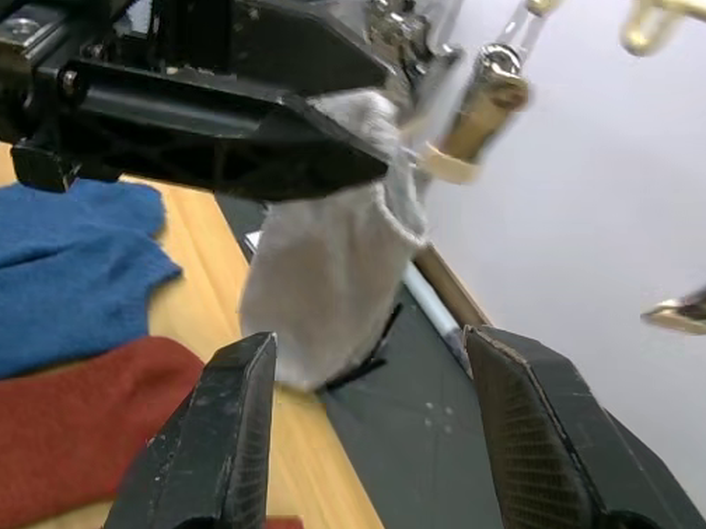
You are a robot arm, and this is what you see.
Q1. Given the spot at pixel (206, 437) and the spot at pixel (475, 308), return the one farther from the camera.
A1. the spot at pixel (475, 308)

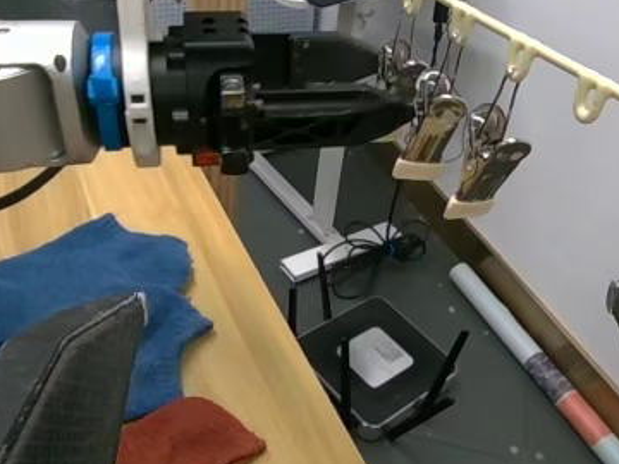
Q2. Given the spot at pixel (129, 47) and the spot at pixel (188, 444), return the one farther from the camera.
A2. the spot at pixel (188, 444)

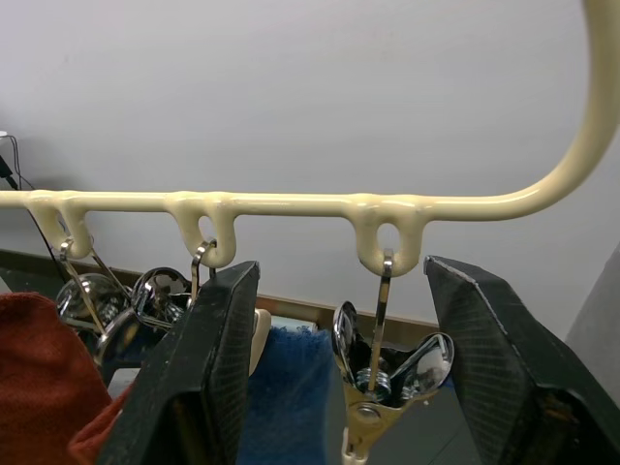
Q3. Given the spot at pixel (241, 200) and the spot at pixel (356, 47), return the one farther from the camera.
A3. the spot at pixel (356, 47)

